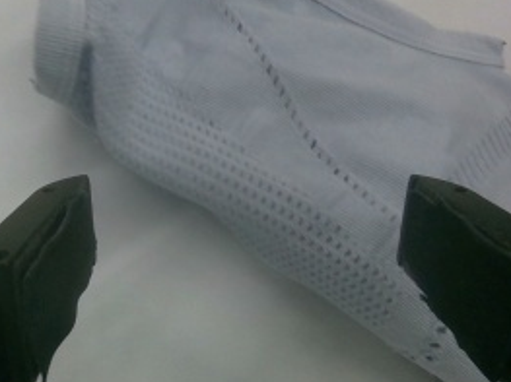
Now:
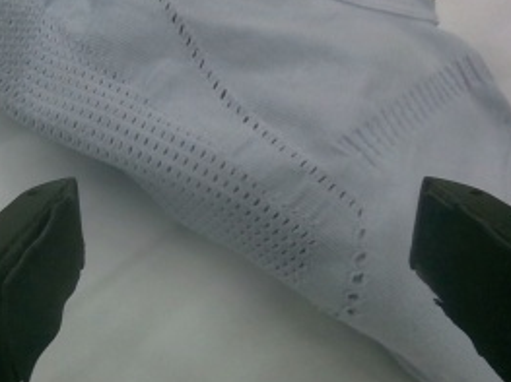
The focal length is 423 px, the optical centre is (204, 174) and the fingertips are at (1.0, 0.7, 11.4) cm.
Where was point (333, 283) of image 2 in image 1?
[415, 331]
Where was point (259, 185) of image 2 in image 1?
[351, 237]
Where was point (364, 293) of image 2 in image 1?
[446, 344]
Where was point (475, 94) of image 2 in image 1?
out of view
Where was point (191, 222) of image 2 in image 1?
[280, 266]
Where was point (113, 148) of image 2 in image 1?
[213, 194]
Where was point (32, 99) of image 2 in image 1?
[137, 144]
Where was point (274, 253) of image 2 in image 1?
[360, 299]
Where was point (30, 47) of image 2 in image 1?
[132, 92]
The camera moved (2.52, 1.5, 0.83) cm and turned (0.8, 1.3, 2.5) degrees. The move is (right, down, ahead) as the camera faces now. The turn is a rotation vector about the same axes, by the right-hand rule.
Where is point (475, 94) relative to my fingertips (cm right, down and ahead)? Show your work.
Same point in image 1: out of view, so can't triangulate
Depth by eye ~ 17.2 cm
Right of the camera = (x - centre x) * depth / focal length = (475 - 204) * 17.2 / 423 = 11.0 cm
Down from the camera = (y - centre y) * depth / focal length = (94 - 174) * 17.2 / 423 = -3.3 cm
Offset = (right, down, depth) - fingertips = (11.0, -3.3, 17.2) - (1.0, 0.7, 11.4) = (10.0, -4.0, 5.8) cm
Is that point where the fingertips would close? no
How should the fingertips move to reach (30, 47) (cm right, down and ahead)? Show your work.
Same point in image 1: (132, 92)
Lens distortion: small
Corrected for the turn = (132, 92) rotated by (-0.8, -1.3, -2.5) degrees = (119, 101)
Disparity in x = 119 - 30 = 89 px
Pixels from centre = 119 - 204 = -85 px
Depth = (focal length * move right - pixels from centre * move ahead) / disparity = (423 * 2.52 - (-85) * 0.83) / 89 = (1065.96 - (-70.55)) / 89 = 1136.51 / 89 = 12.8 cm
Right of the camera = (x - centre x) * depth / focal length = (30 - 204) * 12.8 / 423 = -5.3 cm
Down from the camera = (y - centre y) * depth / focal length = (47 - 174) * 12.8 / 423 = -3.8 cm
Offset = (right, down, depth) - fingertips = (-5.3, -3.8, 12.8) - (1.0, 0.7, 11.4) = (-6.3, -4.5, 1.4) cm
Is that point where the fingertips would close? no
